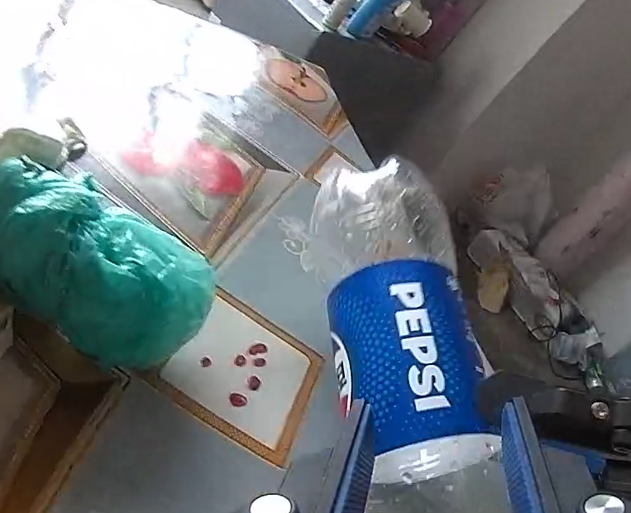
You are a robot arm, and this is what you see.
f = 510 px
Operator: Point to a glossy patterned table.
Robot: (x=242, y=391)
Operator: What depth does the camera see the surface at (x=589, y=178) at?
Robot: Estimated at 162cm.
